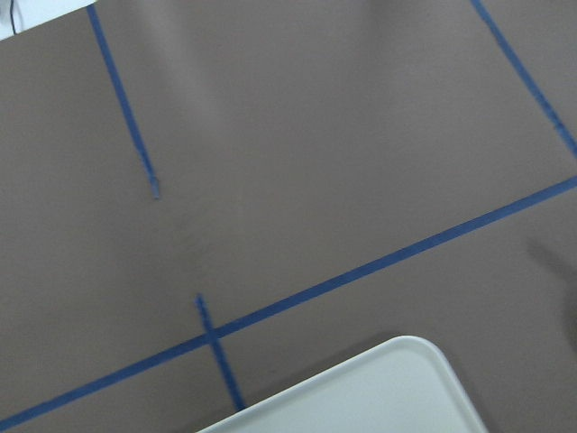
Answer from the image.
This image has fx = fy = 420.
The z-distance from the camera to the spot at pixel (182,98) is 45 cm.
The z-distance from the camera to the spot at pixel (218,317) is 40 cm.
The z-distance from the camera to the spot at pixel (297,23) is 46 cm.
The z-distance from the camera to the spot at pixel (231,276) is 40 cm.
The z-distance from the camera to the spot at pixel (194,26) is 47 cm.
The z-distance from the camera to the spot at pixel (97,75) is 46 cm.
